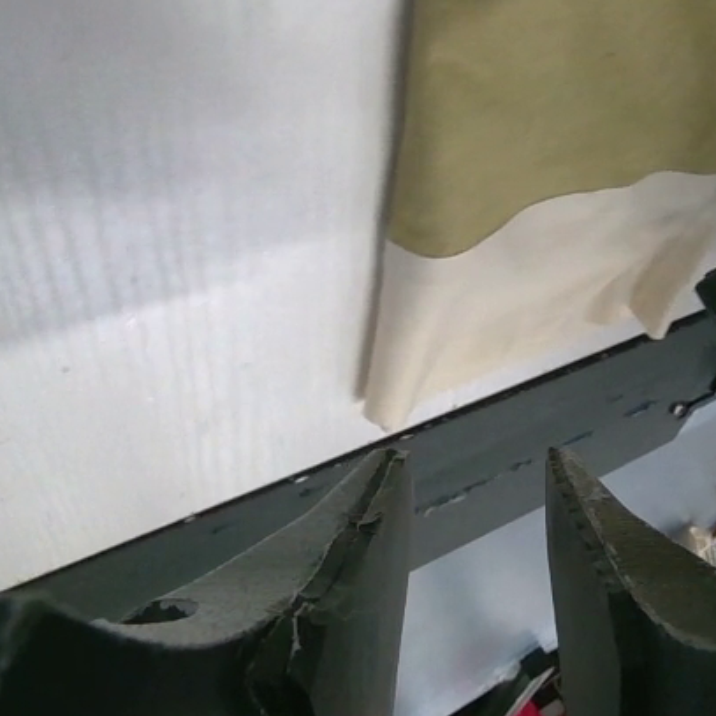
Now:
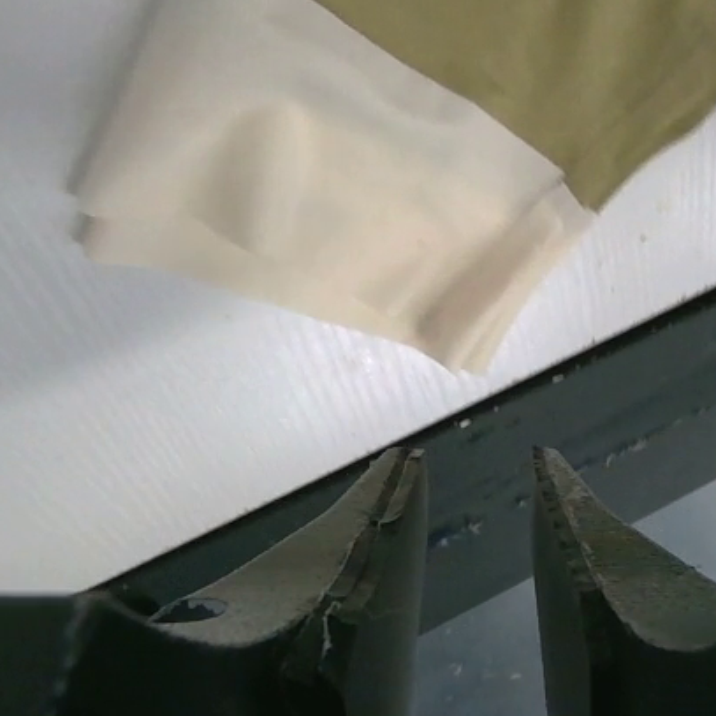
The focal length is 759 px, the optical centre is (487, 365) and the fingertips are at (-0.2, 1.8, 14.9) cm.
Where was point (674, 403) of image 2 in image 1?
[500, 460]
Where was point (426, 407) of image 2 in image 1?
[271, 467]
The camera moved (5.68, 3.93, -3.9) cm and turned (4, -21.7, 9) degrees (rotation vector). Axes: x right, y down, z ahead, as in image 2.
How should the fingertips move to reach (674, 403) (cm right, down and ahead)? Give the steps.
In image 1: (500, 460)
Lens distortion: small
With the camera's turn undone = (500, 460) rotated by (-4, 21.7, -9) degrees = (827, 498)
Shift in x = 827 - 674 = 153 px
Pixels from centre = 827 - 487 = 340 px
Depth = (focal length * move right - pixels from centre * move ahead) / shift = (759 * 5.68 - 340 * (-3.9)) / 153 = (4311.12 - (-1326)) / 153 = 5637.12 / 153 = 36.8 cm
Right of the camera = (x - centre x) * depth / focal length = (674 - 487) * 36.8 / 759 = 9.1 cm
Down from the camera = (y - centre y) * depth / focal length = (403 - 365) * 36.8 / 759 = 1.8 cm
Offset = (right, down, depth) - fingertips = (9.1, 1.8, 36.8) - (-0.2, 1.8, 14.9) = (9.3, 0.0, 21.9) cm
If I closed now, would that point be between the fingertips? no
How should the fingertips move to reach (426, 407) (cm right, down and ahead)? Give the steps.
In image 1: (271, 467)
Lens distortion: small
With the camera's turn undone = (271, 467) rotated by (-4, 21.7, -9) degrees = (585, 528)
Shift in x = 585 - 426 = 159 px
Pixels from centre = 585 - 487 = 98 px
Depth = (focal length * move right - pixels from centre * move ahead) / shift = (759 * 5.68 - 98 * (-3.9)) / 159 = (4311.12 - (-382.2)) / 159 = 4693.32 / 159 = 29.5 cm
Right of the camera = (x - centre x) * depth / focal length = (426 - 487) * 29.5 / 759 = -2.4 cm
Down from the camera = (y - centre y) * depth / focal length = (407 - 365) * 29.5 / 759 = 1.6 cm
Offset = (right, down, depth) - fingertips = (-2.4, 1.6, 29.5) - (-0.2, 1.8, 14.9) = (-2.2, -0.2, 14.6) cm
If I closed now, would that point be between the fingertips? no
